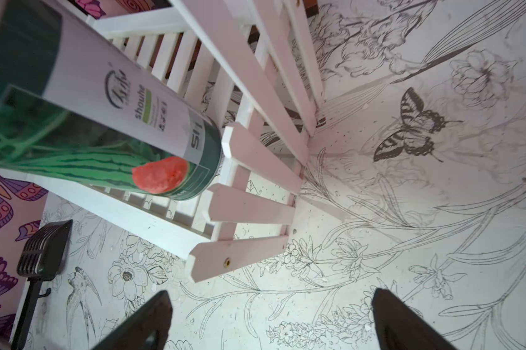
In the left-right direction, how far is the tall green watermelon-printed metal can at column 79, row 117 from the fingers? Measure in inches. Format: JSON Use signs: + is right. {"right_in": -3.1}
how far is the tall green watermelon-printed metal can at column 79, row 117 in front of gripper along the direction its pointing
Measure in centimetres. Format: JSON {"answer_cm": 2.5}
